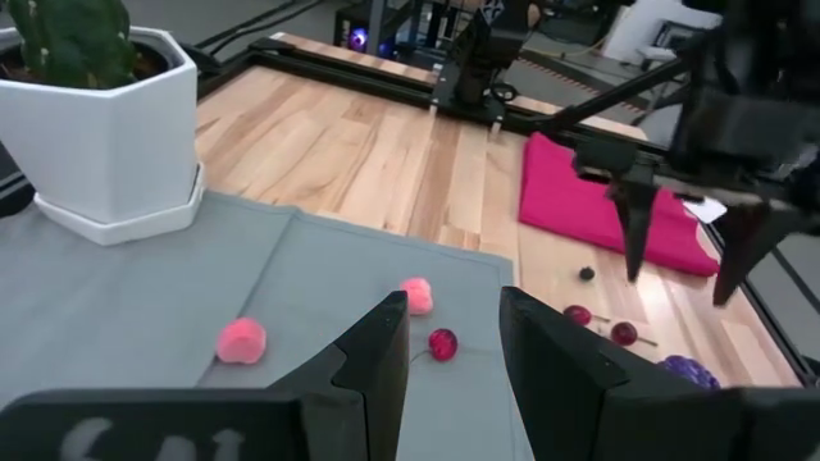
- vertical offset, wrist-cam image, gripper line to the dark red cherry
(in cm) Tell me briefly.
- Nudge it 13.5 centimetres down.
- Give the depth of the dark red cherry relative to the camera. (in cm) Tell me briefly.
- Estimated at 32.3 centimetres.
